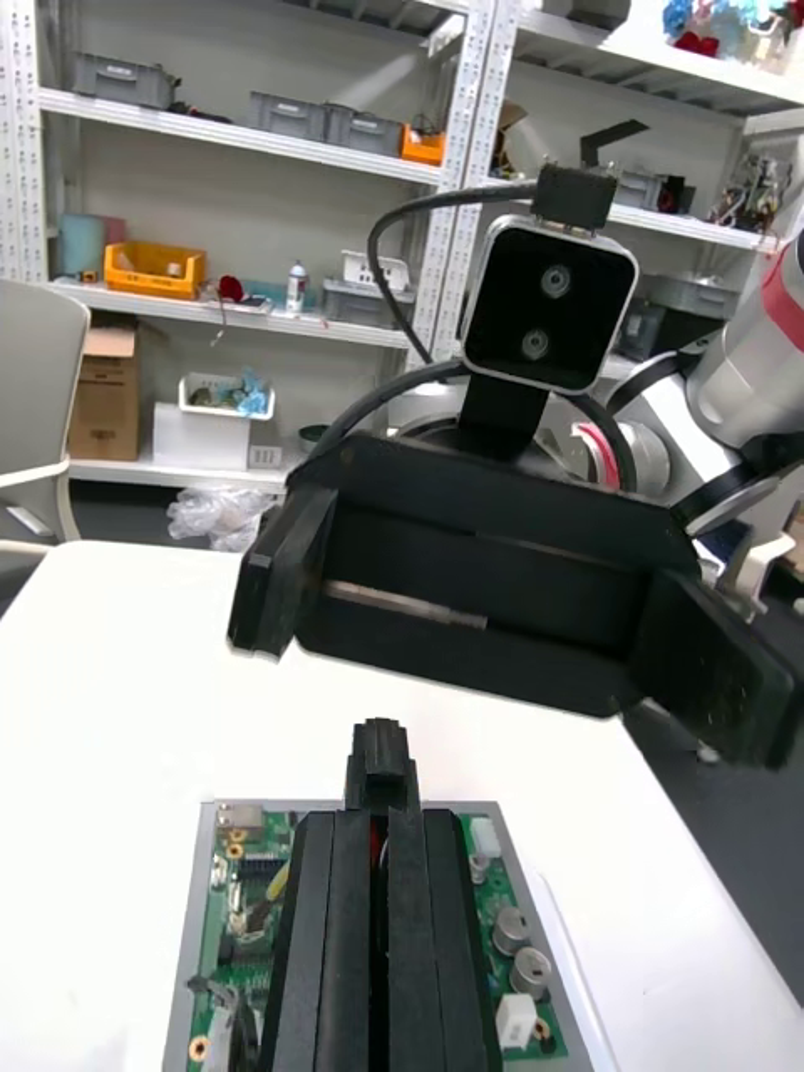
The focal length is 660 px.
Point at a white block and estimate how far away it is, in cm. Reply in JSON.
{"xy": [515, 1017], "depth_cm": 29.4}
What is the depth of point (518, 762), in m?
0.696
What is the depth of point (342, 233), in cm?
280.7
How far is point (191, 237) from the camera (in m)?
2.716
